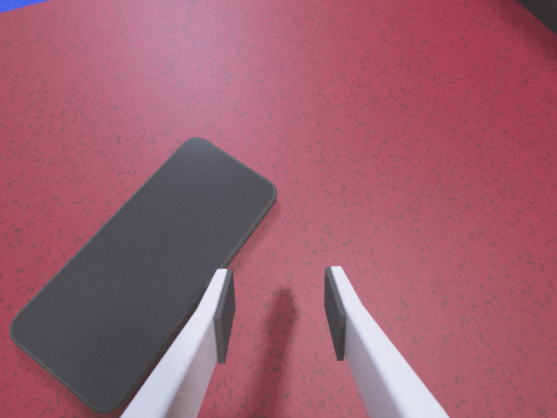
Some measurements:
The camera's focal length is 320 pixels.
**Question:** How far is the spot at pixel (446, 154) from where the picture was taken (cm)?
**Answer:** approx. 21.9 cm

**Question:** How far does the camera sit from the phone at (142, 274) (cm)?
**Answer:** approx. 16.6 cm

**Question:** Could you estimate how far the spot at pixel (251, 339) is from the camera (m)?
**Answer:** approx. 0.166 m

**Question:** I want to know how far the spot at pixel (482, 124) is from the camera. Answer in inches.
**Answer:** approx. 9.1 in

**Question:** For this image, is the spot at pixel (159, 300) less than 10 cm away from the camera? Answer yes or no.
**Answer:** no

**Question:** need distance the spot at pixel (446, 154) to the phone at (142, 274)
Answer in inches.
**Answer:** approx. 8.2 in

